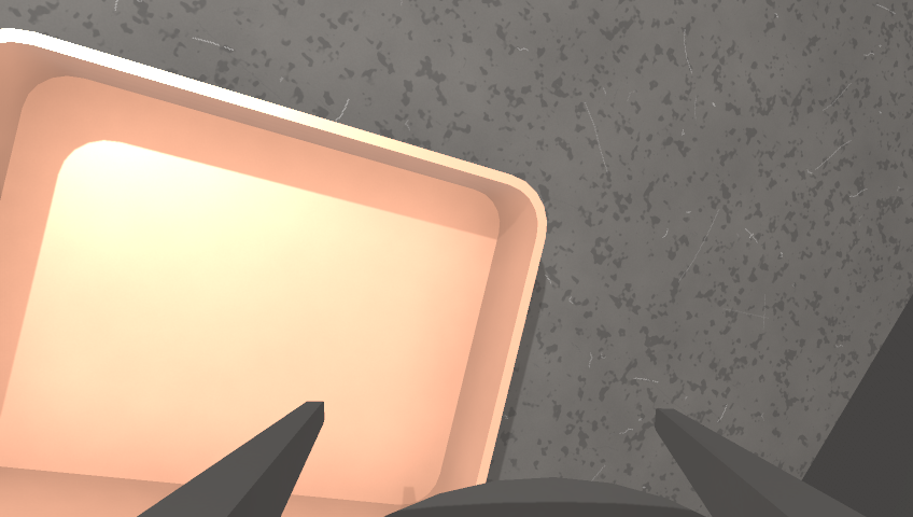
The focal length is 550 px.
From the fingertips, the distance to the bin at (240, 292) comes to 15.6 cm.
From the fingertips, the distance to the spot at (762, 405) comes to 28.4 cm.
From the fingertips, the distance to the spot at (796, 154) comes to 30.5 cm.
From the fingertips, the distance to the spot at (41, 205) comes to 21.1 cm.
